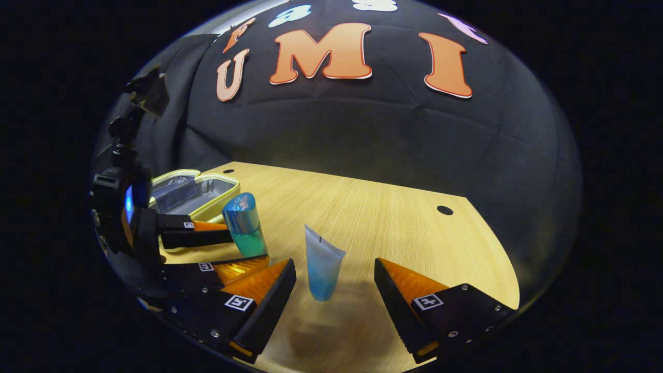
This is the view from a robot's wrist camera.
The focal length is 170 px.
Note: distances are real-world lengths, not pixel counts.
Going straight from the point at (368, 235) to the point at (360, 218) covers 6 centimeters.
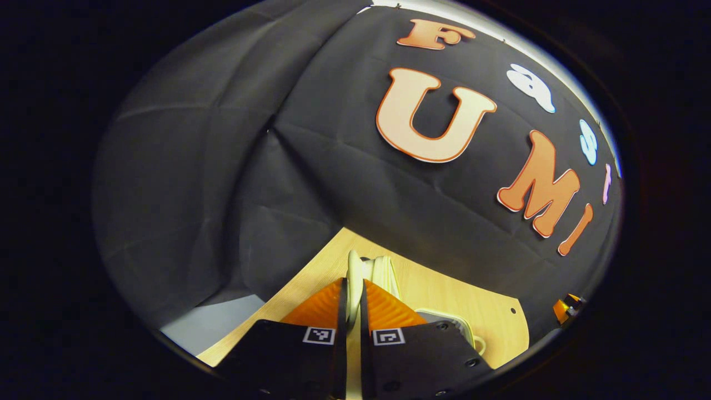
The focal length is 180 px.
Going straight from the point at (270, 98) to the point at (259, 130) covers 14 centimeters.
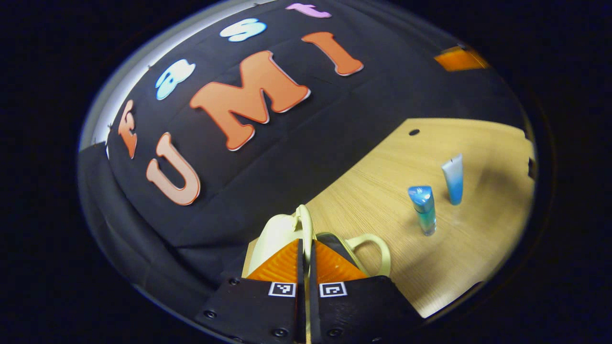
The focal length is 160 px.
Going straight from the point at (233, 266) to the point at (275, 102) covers 103 centimeters.
